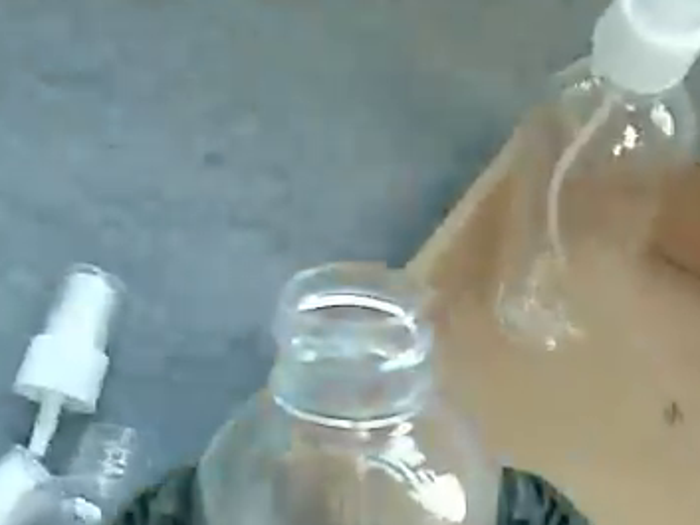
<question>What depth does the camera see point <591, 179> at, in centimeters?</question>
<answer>Around 23.3 cm.</answer>
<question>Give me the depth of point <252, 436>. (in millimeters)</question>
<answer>109 mm, roughly.</answer>
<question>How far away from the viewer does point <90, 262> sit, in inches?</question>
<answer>The camera is 11.9 in from point <90, 262>.</answer>
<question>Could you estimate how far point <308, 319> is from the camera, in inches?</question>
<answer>Its depth is about 3.9 in.</answer>
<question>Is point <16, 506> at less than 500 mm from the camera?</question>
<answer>Yes</answer>
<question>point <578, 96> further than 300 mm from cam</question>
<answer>No</answer>
